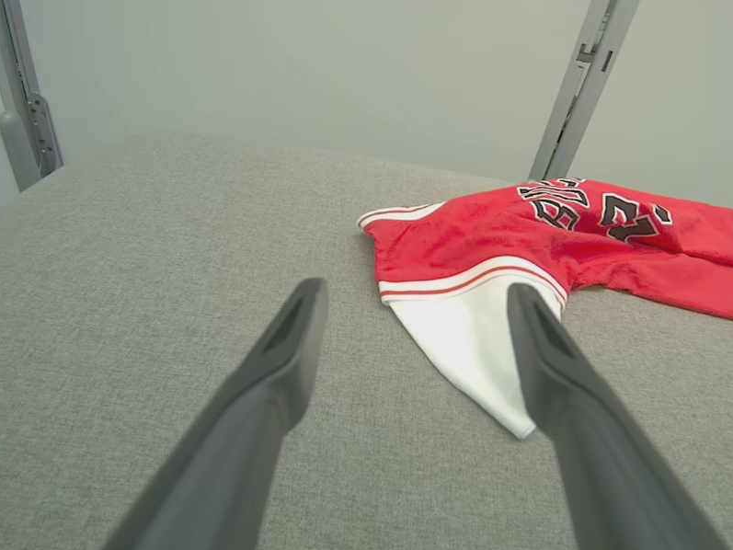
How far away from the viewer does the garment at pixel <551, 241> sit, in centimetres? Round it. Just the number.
34
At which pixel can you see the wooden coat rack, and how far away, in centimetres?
not visible
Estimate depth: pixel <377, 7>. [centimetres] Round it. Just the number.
75
